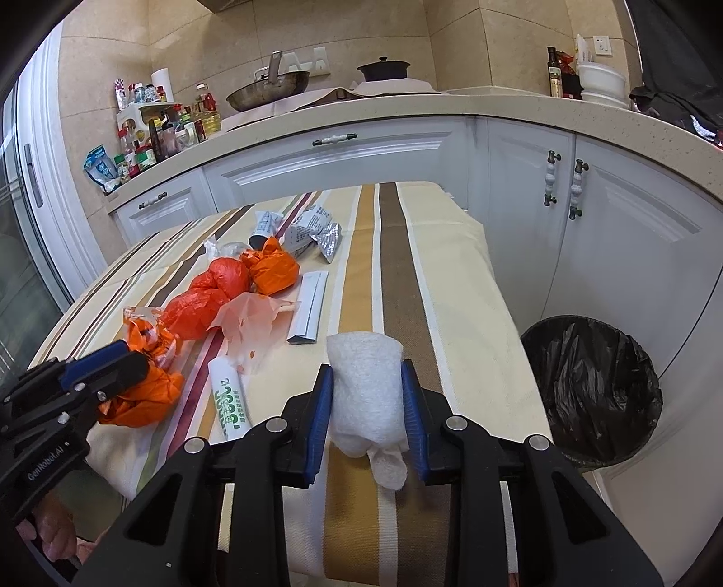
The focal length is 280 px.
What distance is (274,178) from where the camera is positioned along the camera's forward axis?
2.246 feet

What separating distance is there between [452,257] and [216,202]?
0.739 m

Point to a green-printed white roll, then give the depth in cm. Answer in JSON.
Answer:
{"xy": [227, 401], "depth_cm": 13.8}

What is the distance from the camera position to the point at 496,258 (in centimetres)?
78.2

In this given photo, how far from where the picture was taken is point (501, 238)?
2.361 ft

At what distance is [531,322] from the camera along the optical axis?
649 mm

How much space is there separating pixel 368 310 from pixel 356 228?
151 mm

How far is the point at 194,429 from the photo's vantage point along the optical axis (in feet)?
0.450

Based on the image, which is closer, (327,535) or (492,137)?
(327,535)

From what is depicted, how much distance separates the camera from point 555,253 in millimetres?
494

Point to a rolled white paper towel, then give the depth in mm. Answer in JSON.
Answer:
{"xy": [366, 398], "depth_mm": 96}

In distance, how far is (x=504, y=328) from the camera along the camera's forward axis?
0.169 m

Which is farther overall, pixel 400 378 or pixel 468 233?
pixel 468 233

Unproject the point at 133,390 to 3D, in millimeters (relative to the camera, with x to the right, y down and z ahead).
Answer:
(-134, 50, 112)

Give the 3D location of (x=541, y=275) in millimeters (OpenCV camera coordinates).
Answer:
(421, -68, 569)

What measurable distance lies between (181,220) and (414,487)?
35.42 inches

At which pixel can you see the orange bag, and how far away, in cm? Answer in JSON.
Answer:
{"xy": [144, 401], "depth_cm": 11.8}

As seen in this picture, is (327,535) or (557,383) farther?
(557,383)

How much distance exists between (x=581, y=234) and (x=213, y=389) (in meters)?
0.592

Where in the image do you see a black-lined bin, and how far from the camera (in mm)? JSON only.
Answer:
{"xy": [592, 388], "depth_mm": 332}

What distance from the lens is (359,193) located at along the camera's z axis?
0.438 m

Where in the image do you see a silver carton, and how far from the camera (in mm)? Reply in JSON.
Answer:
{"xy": [310, 311], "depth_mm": 205}
